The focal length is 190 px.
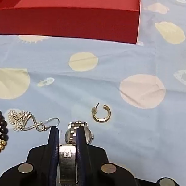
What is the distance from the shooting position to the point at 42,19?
229 millimetres

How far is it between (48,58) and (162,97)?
0.461 feet

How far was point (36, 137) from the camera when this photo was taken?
0.549 ft

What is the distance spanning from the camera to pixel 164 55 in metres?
0.22

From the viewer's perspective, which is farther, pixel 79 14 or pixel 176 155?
pixel 79 14

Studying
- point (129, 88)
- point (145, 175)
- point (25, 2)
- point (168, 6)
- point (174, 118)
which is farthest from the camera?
point (25, 2)

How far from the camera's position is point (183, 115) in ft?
0.56

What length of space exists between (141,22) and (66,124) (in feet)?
0.60

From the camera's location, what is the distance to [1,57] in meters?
0.24

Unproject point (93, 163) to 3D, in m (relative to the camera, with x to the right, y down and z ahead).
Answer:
(0.001, 0.033, 0.084)

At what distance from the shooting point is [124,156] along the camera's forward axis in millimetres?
153

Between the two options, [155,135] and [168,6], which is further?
[168,6]

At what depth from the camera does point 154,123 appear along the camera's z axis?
6.63 inches

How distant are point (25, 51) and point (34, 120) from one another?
0.11 meters

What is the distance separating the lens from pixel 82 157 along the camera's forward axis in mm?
88

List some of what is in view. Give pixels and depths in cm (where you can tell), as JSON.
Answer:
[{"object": "gold hoop earring", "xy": [101, 114]}, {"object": "silver chain", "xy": [26, 121]}, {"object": "silver watch", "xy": [69, 160], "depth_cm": 10.0}]

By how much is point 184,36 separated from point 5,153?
261 millimetres

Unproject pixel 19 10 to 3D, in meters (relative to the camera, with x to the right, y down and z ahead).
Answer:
(-0.095, -0.110, 0.221)
